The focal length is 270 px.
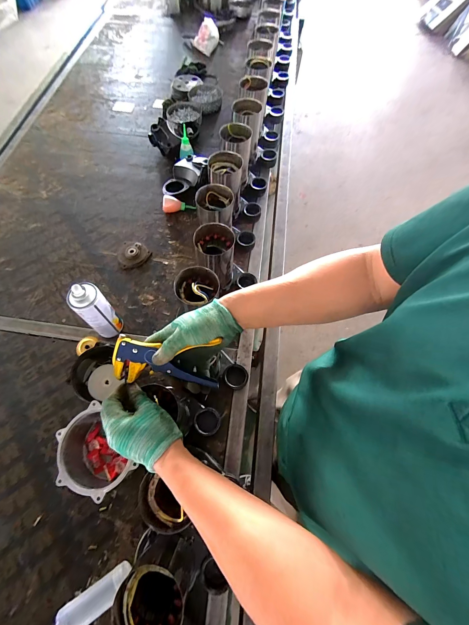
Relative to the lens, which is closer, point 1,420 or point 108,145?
point 1,420

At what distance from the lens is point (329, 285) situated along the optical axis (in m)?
0.398

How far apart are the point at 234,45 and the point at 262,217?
3.280 ft

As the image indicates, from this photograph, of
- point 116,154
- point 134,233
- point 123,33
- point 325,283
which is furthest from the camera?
point 123,33

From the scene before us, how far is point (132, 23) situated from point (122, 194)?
1114 millimetres

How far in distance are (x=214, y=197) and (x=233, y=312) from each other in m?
0.392

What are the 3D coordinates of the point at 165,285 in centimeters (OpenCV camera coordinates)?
(-19.4, -7.3, 71.5)

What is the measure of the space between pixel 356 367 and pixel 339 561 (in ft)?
0.651

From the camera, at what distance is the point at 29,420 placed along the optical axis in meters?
0.550

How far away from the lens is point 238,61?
1.194 metres

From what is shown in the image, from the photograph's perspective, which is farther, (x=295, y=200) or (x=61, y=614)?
(x=295, y=200)

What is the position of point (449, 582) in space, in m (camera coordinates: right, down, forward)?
(0.135, 0.172, 0.176)

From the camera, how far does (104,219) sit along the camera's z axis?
0.798 m

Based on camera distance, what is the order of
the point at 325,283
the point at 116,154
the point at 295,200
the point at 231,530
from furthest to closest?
the point at 295,200 → the point at 116,154 → the point at 325,283 → the point at 231,530

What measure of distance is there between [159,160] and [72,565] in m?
1.121

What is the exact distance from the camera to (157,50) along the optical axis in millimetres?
1163

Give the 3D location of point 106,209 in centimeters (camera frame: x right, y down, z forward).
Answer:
(-41.4, -32.8, 82.4)

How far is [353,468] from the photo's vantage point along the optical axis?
29.4cm

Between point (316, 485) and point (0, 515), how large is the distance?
607 millimetres

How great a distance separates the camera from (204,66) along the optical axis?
1185 mm

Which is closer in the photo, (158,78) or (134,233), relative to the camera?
(134,233)

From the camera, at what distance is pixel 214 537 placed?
0.924 ft

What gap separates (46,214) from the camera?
80.6 cm
